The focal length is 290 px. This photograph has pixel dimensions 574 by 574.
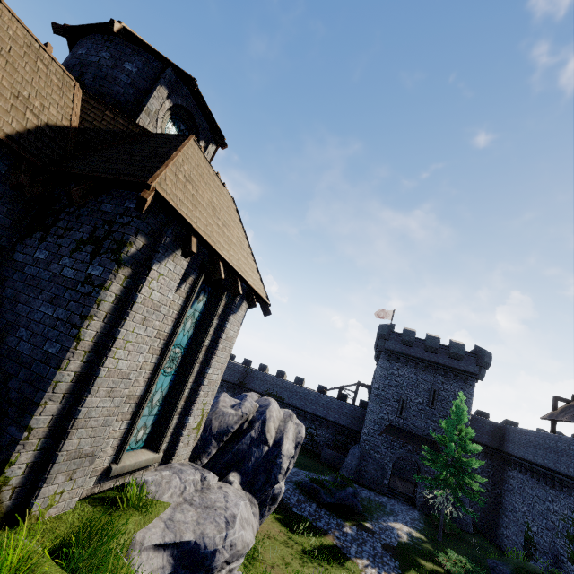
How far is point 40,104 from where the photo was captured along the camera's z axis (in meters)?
6.52

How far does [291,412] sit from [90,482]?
821 cm

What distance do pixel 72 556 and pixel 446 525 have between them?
30120 mm

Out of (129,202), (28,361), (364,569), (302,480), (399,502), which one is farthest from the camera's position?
(399,502)

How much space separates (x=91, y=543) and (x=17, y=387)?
2.80 meters

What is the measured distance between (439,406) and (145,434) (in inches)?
1259

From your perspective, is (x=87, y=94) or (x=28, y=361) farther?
(x=87, y=94)

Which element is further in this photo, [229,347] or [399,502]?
[399,502]

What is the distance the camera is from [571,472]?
19.9m

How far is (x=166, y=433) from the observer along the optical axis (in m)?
7.80

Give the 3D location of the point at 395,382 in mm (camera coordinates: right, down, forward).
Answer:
(12352, 10827, 32531)

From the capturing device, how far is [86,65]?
9.00 metres

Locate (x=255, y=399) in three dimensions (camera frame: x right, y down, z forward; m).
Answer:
(-1.51, 5.35, 13.65)

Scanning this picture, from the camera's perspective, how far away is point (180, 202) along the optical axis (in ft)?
20.0

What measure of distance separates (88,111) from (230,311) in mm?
6856

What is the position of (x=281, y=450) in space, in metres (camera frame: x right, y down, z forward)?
(-0.22, 6.23, 10.92)

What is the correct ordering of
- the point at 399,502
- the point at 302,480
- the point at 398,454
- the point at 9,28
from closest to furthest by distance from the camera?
the point at 9,28 < the point at 302,480 < the point at 399,502 < the point at 398,454

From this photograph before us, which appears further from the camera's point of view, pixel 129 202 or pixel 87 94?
pixel 87 94

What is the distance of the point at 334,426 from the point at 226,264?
111 feet

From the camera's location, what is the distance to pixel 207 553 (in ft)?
19.9

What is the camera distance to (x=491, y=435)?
30.8m

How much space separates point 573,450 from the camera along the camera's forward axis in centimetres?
2022

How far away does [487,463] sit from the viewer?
1198 inches
